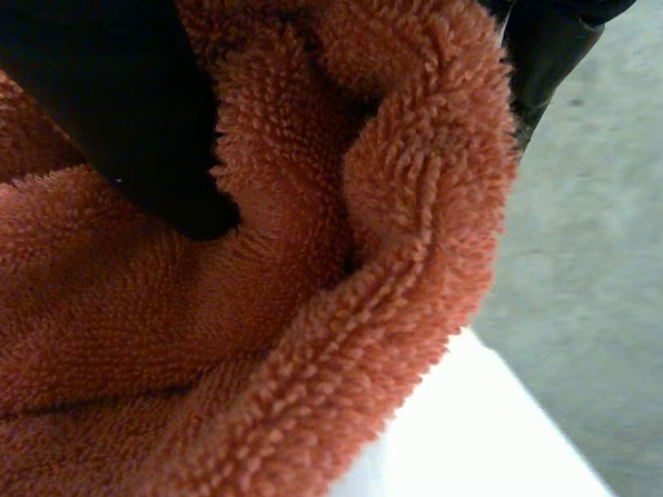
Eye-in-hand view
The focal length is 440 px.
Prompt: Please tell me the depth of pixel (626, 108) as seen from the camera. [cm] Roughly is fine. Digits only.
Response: 47

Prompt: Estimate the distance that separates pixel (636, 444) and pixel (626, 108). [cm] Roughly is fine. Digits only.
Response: 46

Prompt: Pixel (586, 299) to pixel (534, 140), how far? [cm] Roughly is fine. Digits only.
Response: 21

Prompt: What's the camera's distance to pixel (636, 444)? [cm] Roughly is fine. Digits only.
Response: 61

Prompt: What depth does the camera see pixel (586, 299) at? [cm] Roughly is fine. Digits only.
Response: 54

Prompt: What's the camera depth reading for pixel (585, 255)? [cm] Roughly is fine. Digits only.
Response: 52

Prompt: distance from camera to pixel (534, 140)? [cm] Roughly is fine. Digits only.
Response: 48

